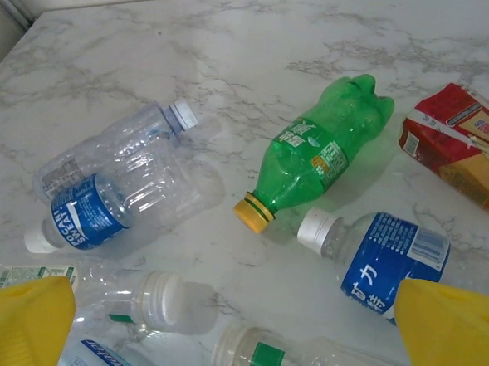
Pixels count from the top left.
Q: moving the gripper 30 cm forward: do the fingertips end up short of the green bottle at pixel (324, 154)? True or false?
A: False
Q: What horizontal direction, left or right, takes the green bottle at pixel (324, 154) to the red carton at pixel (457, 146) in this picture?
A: right
